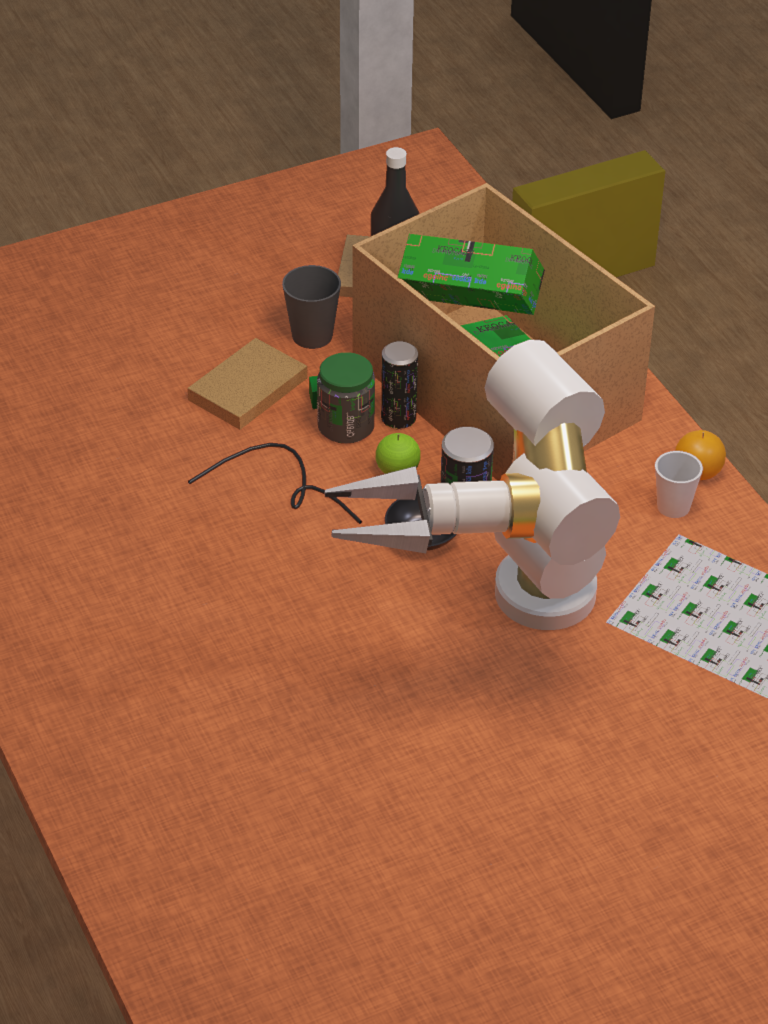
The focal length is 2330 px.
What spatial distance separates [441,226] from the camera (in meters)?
3.566

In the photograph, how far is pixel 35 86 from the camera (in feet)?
19.160

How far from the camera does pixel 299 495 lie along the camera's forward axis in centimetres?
339.8

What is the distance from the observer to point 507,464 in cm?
338.2

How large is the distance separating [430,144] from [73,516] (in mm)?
1075

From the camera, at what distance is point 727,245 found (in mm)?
5394

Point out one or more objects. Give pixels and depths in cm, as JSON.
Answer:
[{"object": "box", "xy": [472, 273], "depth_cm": 338.0}]

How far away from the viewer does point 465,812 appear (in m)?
2.976

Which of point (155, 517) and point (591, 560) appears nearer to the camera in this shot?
point (591, 560)

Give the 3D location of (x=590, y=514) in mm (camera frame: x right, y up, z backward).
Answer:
(258, -3, -2908)

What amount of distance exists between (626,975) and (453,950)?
0.210 m

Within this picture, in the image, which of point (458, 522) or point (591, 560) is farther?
point (591, 560)

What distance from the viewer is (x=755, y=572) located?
329.2 cm

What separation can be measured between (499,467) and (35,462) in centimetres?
68.5

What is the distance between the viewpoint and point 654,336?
5.153 metres

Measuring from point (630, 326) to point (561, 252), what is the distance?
0.199m

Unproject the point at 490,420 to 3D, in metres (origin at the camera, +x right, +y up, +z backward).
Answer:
(0.154, 0.132, -3.367)

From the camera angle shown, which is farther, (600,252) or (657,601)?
(600,252)
